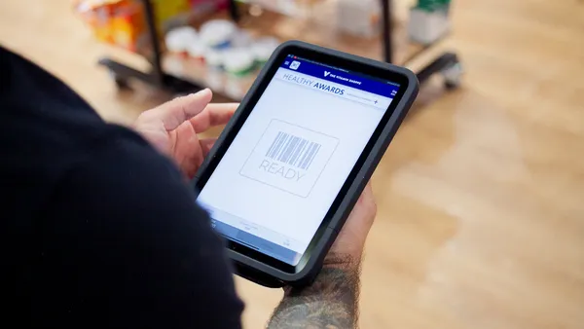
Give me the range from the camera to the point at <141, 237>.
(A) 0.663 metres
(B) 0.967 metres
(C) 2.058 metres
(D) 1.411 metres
(A) 0.663 metres
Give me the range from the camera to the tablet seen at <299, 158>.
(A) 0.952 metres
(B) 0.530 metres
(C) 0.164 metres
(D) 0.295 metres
(A) 0.952 metres
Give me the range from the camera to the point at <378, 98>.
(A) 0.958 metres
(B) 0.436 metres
(A) 0.958 metres
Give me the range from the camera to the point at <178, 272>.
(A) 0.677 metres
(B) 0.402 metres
(A) 0.677 metres
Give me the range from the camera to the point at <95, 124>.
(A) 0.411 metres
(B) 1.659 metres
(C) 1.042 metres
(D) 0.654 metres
(D) 0.654 metres
